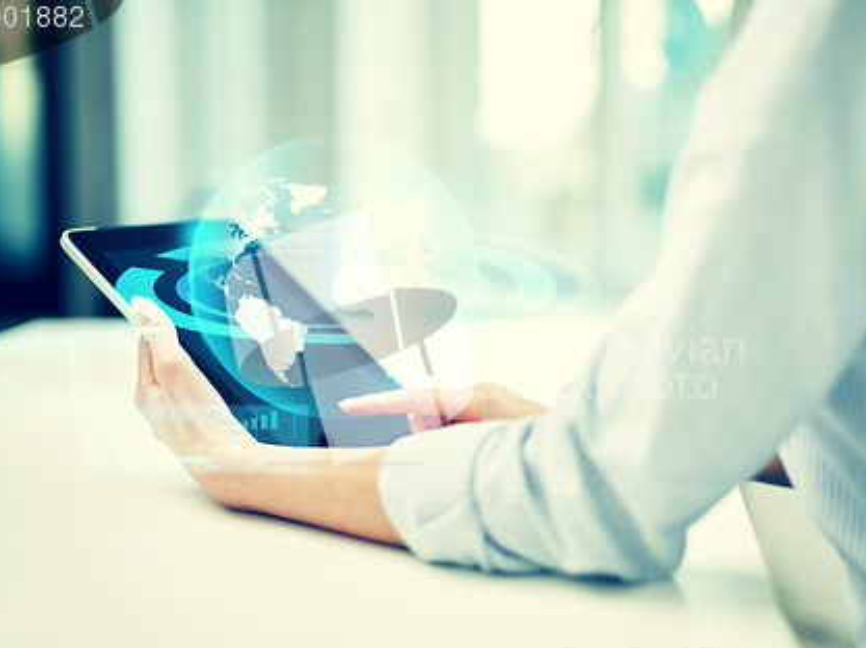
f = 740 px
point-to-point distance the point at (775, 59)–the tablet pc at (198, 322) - 372 mm
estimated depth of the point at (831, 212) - 291 mm
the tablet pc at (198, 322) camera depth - 485 mm
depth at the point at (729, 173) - 299 mm
